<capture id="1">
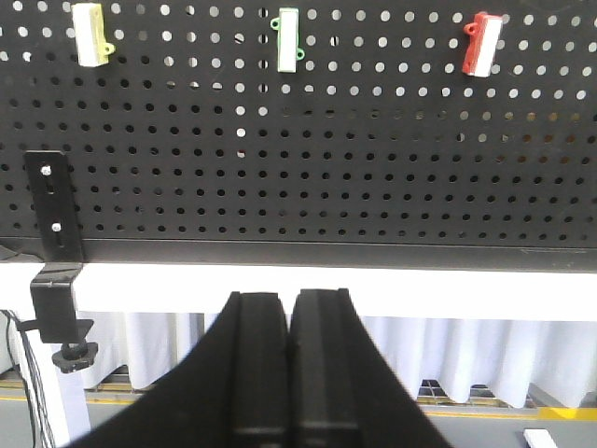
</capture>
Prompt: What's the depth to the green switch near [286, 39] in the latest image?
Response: 292 mm

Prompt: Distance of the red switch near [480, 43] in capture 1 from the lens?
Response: 293 mm

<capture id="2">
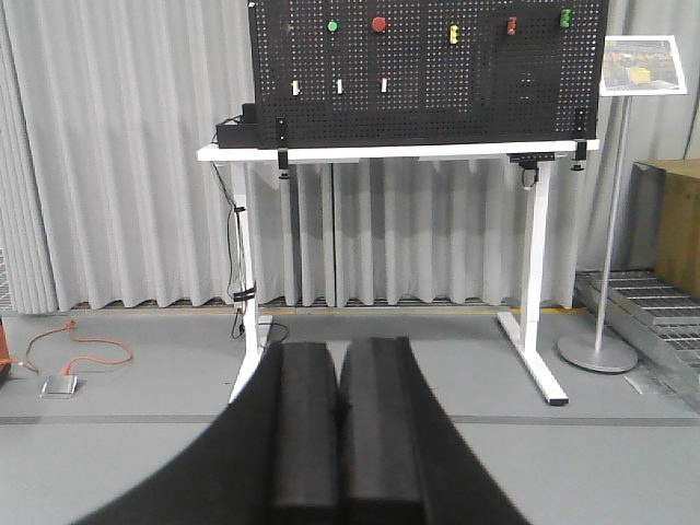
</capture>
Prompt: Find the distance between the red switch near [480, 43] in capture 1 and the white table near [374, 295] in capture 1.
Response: 193 mm

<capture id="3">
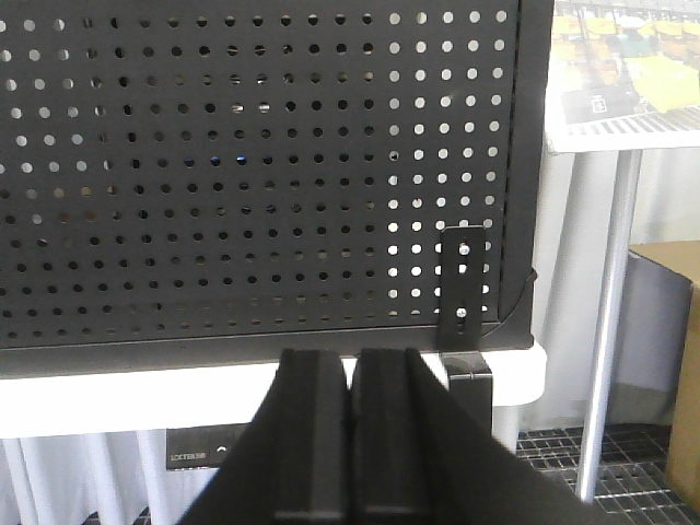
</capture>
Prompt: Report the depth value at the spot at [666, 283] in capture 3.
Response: 1285 mm

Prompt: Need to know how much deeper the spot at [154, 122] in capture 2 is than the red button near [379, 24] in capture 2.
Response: 821 mm

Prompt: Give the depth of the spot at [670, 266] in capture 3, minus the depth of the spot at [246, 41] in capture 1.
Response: 807 mm

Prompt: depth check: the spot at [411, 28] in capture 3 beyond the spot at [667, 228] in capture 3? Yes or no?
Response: No

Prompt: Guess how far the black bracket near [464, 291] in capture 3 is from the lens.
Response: 371 mm

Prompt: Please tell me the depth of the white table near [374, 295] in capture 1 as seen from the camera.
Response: 359 mm

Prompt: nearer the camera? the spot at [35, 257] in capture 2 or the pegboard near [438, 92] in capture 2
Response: The pegboard near [438, 92] in capture 2

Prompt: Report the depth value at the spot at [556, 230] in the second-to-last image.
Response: 2375 mm

